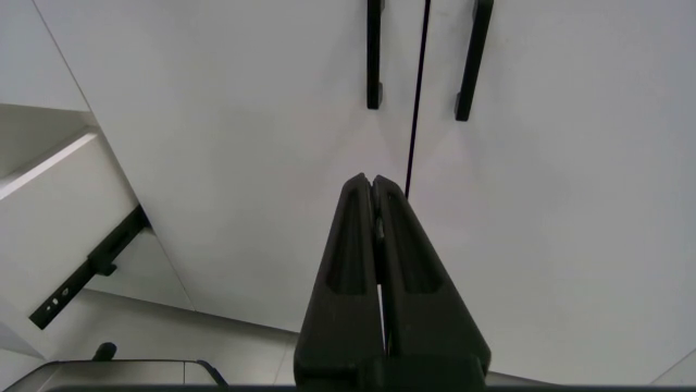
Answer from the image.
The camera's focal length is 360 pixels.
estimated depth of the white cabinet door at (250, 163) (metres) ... 0.441
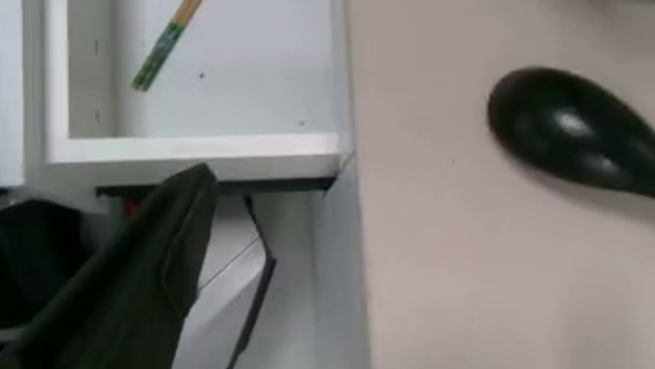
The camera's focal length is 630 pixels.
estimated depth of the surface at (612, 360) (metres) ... 0.196
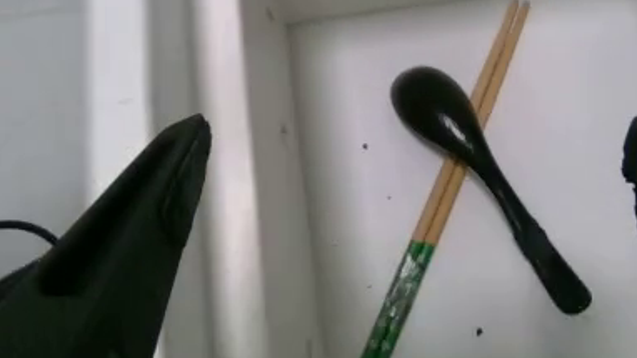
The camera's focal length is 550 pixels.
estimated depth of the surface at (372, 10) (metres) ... 0.312
